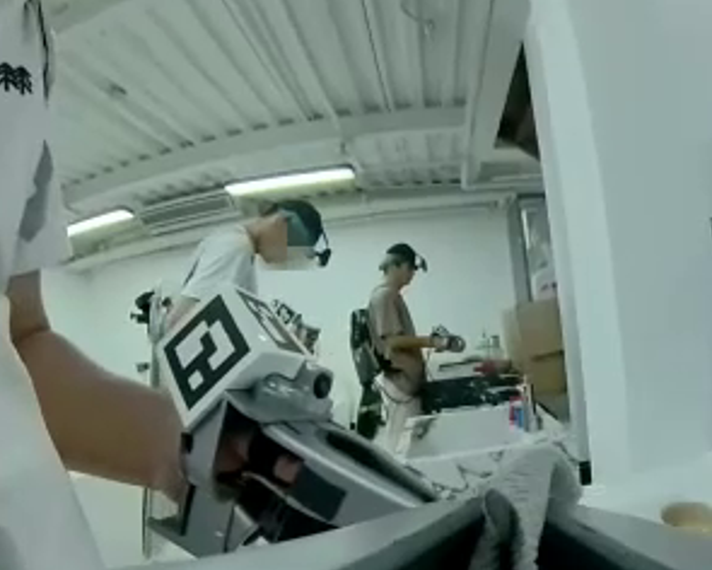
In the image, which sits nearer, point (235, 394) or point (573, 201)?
point (235, 394)

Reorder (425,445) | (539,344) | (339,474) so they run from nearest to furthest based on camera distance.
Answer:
1. (339,474)
2. (425,445)
3. (539,344)

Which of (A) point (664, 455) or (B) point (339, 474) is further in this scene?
(A) point (664, 455)

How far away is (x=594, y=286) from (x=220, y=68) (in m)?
2.775

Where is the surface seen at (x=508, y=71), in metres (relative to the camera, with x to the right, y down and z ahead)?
(0.848, -1.389, 2.043)

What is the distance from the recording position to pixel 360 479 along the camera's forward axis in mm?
179

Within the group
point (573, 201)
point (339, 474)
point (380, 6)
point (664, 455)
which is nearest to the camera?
point (339, 474)

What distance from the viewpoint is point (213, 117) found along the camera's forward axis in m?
3.069

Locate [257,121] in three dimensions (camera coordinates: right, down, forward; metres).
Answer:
(-0.887, -1.356, 3.198)

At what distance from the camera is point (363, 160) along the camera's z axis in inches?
145.75

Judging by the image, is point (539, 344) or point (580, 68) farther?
point (539, 344)

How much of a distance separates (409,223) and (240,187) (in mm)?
1658

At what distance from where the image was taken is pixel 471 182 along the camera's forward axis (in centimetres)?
358.3

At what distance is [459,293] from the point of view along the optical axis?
3.502 meters

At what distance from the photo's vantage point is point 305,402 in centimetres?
22.4

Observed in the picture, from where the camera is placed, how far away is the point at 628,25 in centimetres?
55.7

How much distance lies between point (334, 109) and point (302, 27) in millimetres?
801

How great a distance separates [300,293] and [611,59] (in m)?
3.641

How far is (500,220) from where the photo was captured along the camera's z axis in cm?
345.5

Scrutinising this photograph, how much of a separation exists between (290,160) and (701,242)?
3427 millimetres

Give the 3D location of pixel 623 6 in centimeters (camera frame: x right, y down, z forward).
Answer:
(51.2, -65.3, 56.5)

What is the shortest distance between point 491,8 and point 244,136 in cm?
235.2

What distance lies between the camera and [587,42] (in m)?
0.576
